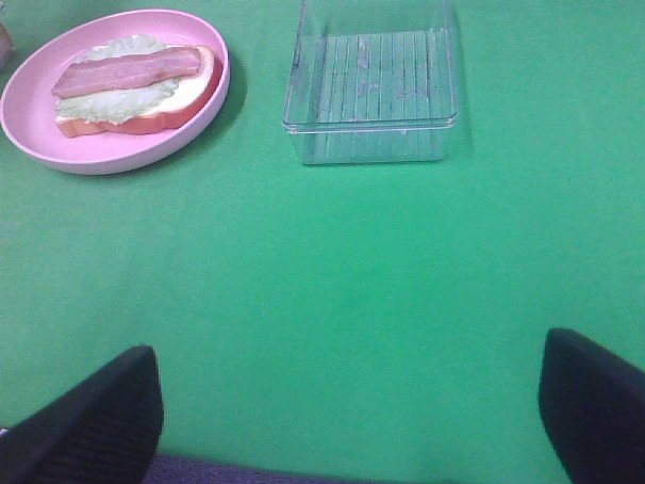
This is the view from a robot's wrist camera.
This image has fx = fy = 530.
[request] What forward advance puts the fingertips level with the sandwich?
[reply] 15.5in
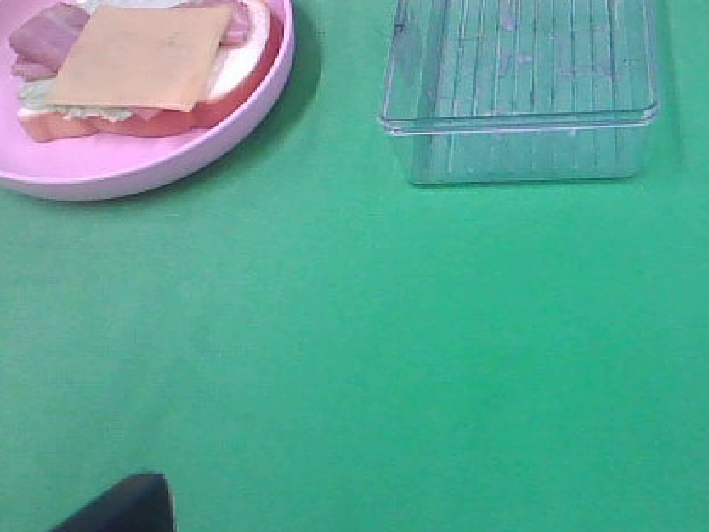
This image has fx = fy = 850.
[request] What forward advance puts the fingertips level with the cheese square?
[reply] 15.6in
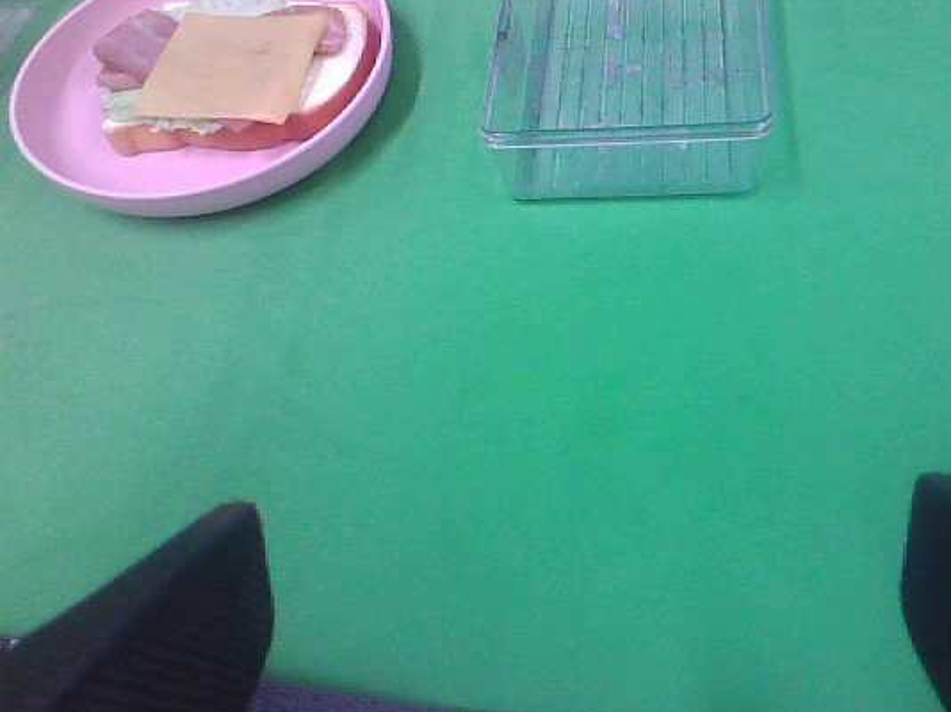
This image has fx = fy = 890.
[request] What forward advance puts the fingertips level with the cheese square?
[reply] 15.6in
